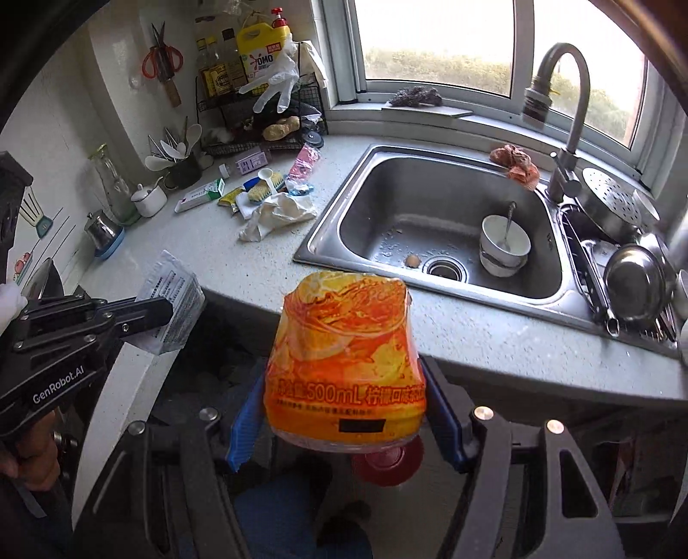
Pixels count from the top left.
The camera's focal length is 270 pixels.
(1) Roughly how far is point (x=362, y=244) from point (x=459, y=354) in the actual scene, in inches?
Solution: 13.9 inches
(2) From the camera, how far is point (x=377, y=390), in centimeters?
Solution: 8.1 centimeters
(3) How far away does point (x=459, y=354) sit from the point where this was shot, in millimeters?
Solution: 277 millimeters
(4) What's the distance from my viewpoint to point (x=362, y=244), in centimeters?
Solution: 56.8 centimeters
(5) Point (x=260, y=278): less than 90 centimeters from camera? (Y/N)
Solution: Y
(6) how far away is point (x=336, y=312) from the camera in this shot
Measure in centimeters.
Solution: 9.3 centimeters
